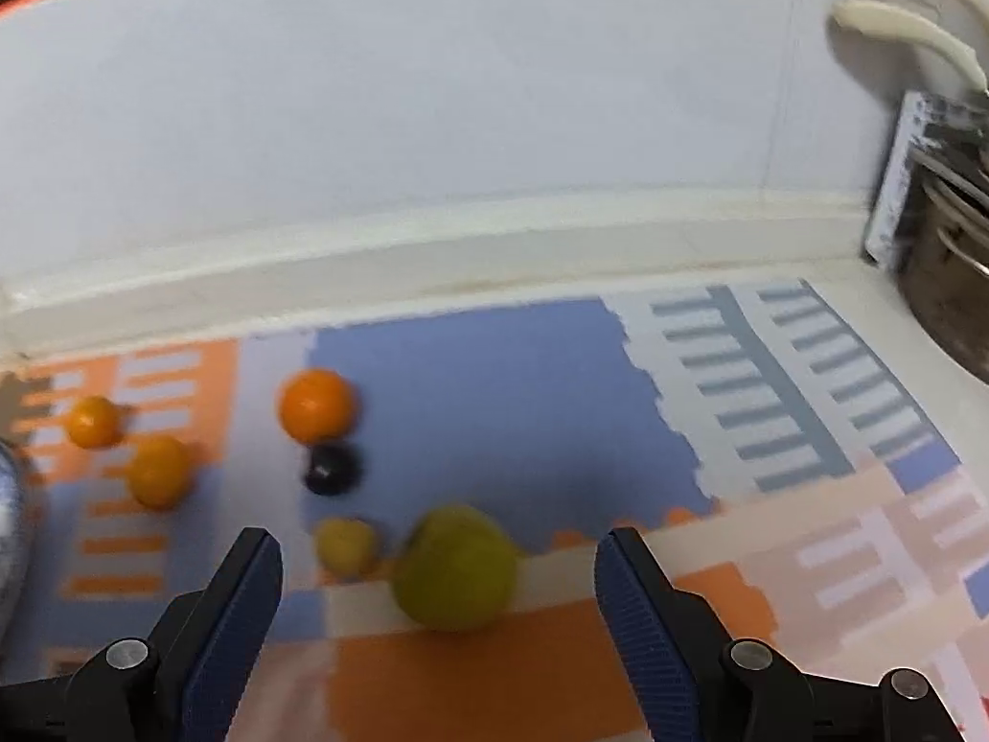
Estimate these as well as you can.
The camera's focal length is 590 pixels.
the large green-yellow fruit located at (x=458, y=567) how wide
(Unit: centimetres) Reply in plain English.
The large green-yellow fruit located at (x=458, y=567): about 4.3 cm.
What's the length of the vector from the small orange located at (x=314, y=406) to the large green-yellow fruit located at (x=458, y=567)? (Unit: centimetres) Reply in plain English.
Close to 12.0 cm.
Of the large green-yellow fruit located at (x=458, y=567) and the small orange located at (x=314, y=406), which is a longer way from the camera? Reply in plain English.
I'd go with the small orange.
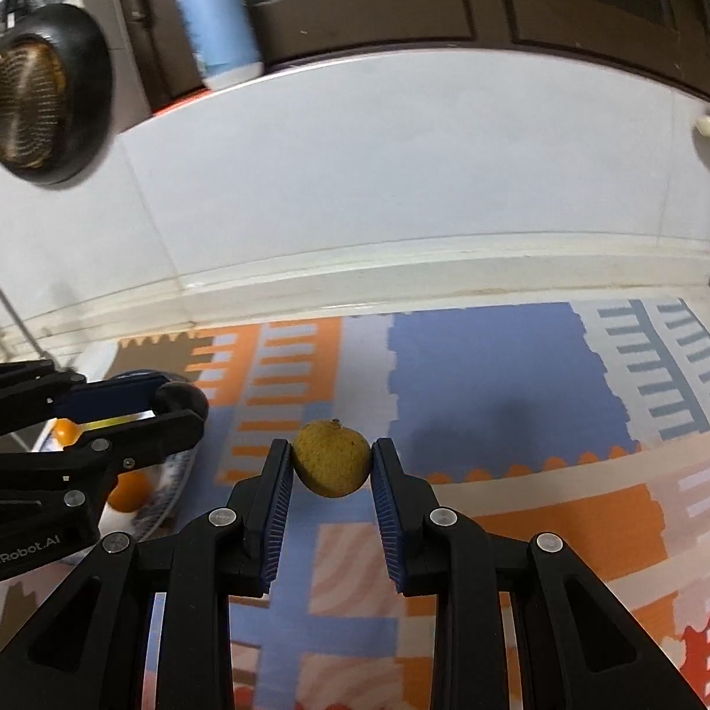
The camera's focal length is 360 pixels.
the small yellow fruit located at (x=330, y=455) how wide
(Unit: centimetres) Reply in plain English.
The small yellow fruit located at (x=330, y=455): about 2.5 cm.
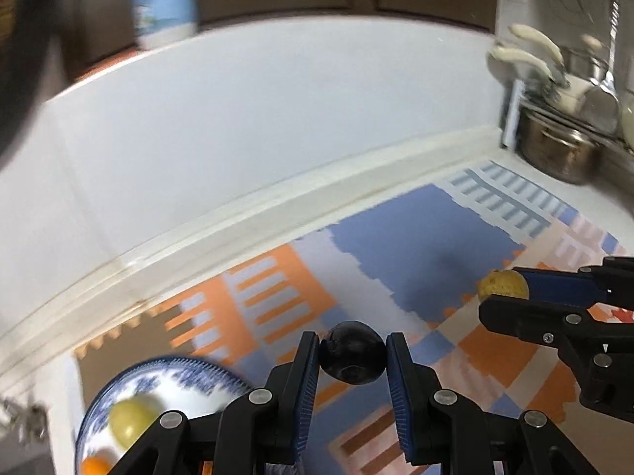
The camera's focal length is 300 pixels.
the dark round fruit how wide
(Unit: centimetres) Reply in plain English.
The dark round fruit: about 2.8 cm.
